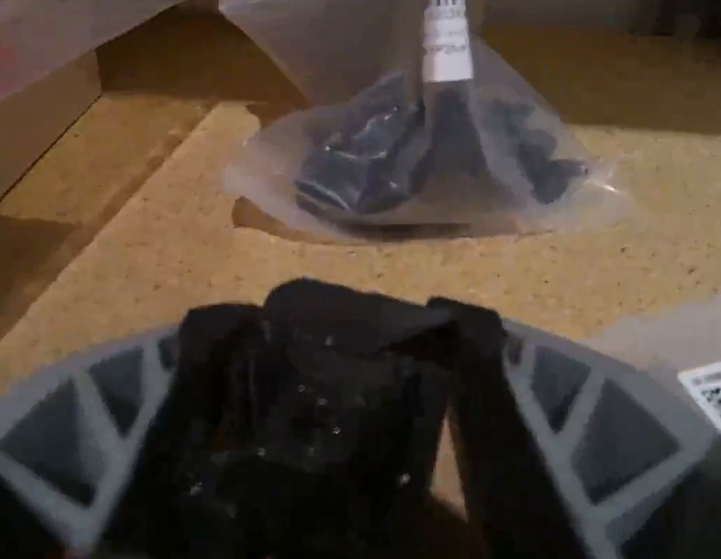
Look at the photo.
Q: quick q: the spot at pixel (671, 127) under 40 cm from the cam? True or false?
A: True.
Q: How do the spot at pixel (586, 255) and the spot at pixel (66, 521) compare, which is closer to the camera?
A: The spot at pixel (66, 521).
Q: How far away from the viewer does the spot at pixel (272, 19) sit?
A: 14.2 cm.
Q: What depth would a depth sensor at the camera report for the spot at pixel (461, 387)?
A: 10.8 cm.
